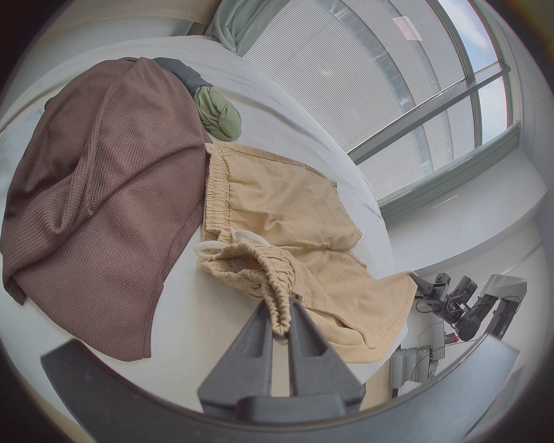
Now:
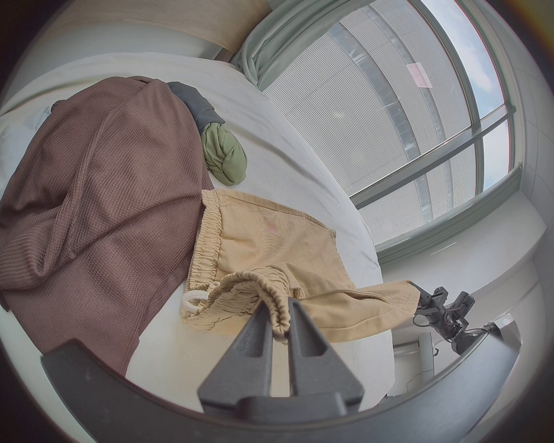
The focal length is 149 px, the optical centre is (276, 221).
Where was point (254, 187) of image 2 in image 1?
[251, 141]
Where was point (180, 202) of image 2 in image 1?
[186, 153]
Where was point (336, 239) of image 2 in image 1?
[338, 189]
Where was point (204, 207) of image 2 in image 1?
[209, 155]
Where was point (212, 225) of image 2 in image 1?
[219, 170]
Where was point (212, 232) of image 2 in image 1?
[220, 176]
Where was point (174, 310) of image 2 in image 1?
[194, 253]
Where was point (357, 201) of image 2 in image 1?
[354, 157]
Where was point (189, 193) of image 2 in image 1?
[193, 143]
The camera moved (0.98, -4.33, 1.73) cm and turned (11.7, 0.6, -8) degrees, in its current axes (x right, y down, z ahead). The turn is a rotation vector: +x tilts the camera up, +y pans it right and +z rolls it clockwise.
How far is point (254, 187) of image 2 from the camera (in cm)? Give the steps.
Match in image 1: (251, 141)
Lens distortion: too large to triangulate
Depth ≈ 31.7 cm
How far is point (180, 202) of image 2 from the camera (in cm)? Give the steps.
Match in image 1: (186, 153)
Lens distortion: too large to triangulate
Depth ≈ 15.4 cm
